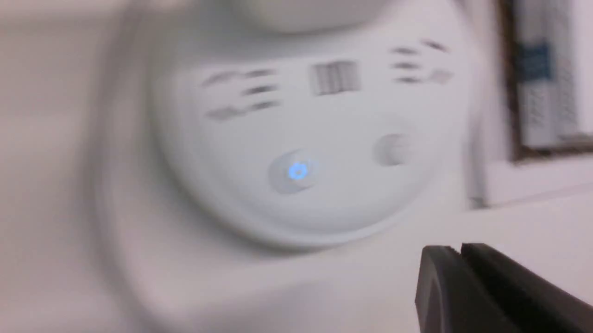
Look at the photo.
**Question:** Find the real distance, not the image one, between the glowing button at [298, 170] and the point at [33, 121]. A rough figure will do. Tell me briefly.
**Answer:** About 12 centimetres, straight-line.

**Question:** Estimate, in the real 3D scene, the distance from the point at [319, 264] to the point at [521, 147]. A rough figure will do. Tell me briefly.
**Answer:** Around 14 centimetres, point to point.

**Question:** Would the point at [319, 264] be farther from the viewpoint than the glowing button at [298, 170]? Reply YES or NO.
**Answer:** YES

**Question:** Checking: how far is the point at [33, 121] from my camera right now? A rough figure will do. Tell me briefly.
**Answer:** 18 centimetres, roughly.

**Question:** Which of these is closer to the viewer: the point at [76, 225] or the point at [435, 210]? Tell me briefly.
**Answer:** It's the point at [76, 225].

**Question:** Distance of the point at [284, 150] from camera < 23 centimetres? Reply YES or NO.
**Answer:** YES

